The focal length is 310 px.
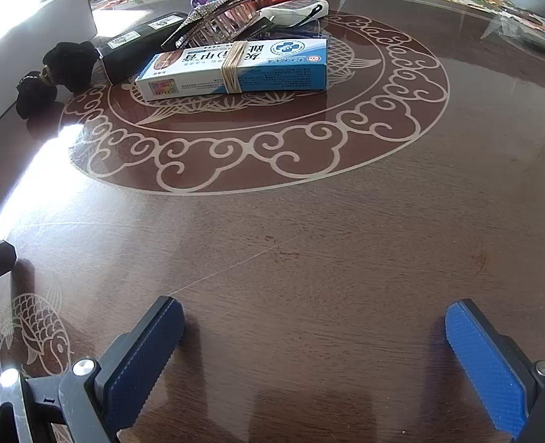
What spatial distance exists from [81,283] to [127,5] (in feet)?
2.268

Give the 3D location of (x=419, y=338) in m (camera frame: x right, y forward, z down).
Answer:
(0.055, 0.104, 0.046)

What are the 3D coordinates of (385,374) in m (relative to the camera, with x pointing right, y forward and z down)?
(0.039, 0.099, 0.056)

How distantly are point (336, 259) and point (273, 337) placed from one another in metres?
0.042

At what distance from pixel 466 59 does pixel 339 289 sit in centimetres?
27.6

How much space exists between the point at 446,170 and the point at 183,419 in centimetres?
17.4

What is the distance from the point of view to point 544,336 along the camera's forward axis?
0.091 metres

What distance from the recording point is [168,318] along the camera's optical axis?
0.104 metres

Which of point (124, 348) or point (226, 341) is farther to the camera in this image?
point (226, 341)

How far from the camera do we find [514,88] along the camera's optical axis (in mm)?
203

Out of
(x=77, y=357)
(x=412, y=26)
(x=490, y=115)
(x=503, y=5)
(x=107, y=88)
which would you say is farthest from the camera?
(x=503, y=5)

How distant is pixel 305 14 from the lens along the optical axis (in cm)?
27.2

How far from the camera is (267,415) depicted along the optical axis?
9.5 cm

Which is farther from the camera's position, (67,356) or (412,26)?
(412,26)

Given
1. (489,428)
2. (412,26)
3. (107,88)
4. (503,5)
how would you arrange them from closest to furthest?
1. (489,428)
2. (107,88)
3. (412,26)
4. (503,5)

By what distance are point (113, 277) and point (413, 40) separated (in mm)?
331

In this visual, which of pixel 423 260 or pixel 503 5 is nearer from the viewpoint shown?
pixel 423 260

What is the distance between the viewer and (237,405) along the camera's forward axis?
99 millimetres

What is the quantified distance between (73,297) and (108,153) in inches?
4.08

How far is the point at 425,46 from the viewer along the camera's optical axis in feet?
0.821

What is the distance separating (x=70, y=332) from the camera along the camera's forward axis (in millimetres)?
119

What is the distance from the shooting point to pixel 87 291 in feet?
0.429

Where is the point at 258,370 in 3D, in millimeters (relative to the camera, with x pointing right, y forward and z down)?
(-6, 106, 55)
